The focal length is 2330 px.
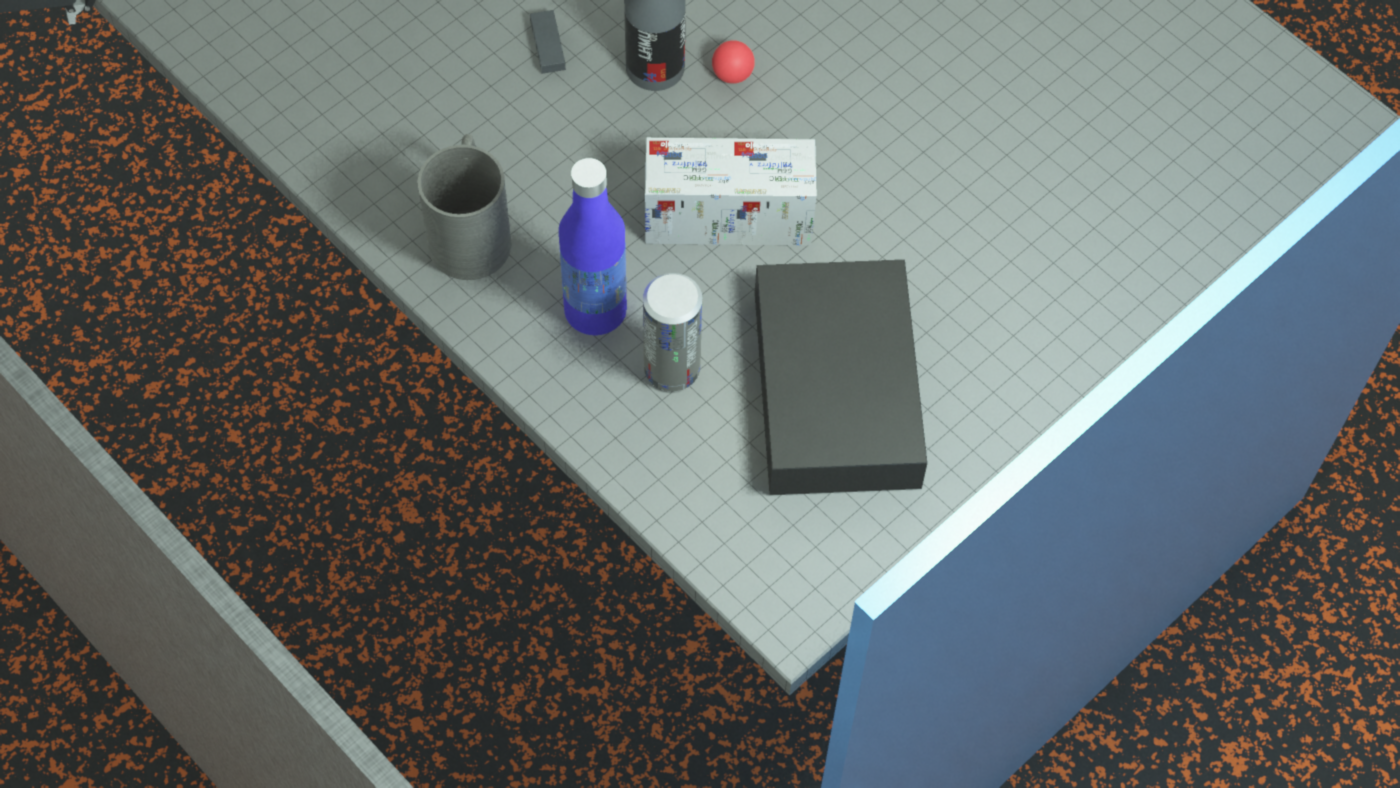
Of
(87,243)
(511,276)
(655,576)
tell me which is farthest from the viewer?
(87,243)

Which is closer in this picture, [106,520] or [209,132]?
[106,520]

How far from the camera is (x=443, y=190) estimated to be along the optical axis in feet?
7.312

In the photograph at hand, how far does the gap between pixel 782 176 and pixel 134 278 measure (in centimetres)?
123.3

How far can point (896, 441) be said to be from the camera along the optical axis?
2.103 meters

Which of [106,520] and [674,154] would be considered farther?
[674,154]

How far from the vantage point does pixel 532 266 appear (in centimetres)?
224.9

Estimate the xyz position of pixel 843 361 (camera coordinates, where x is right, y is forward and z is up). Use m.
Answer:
(0.132, 2.142, 0.030)

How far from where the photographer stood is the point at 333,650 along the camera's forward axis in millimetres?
2858

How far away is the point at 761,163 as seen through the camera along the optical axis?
2.203 metres

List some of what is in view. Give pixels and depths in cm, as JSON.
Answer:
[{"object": "block", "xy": [547, 41], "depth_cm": 236.0}, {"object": "can", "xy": [672, 331], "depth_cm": 208.2}]

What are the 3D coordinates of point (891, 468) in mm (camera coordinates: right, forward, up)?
(172, 2099, -67)

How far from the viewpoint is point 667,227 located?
7.337 ft

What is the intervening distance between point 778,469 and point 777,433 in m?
0.036

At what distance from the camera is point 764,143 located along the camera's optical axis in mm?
2214

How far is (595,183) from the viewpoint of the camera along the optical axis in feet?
6.625

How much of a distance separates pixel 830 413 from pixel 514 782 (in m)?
0.869

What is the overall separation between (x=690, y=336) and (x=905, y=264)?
23.3cm
